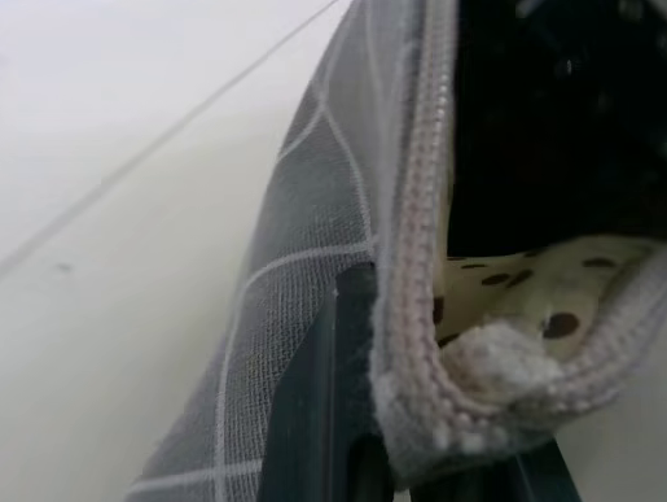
<question>What distance is the grey plaid pouch @ (312, 287) from the camera at?</question>
<answer>About 0.100 m</answer>
<question>Let me know the depth of the point at (301, 292).</question>
<answer>About 0.102 m</answer>
<question>Depth estimate for the point at (238, 436), please.</question>
<answer>About 0.091 m</answer>
<question>Estimate how far from the lens the point at (136, 165) is.</question>
<answer>About 0.272 m</answer>
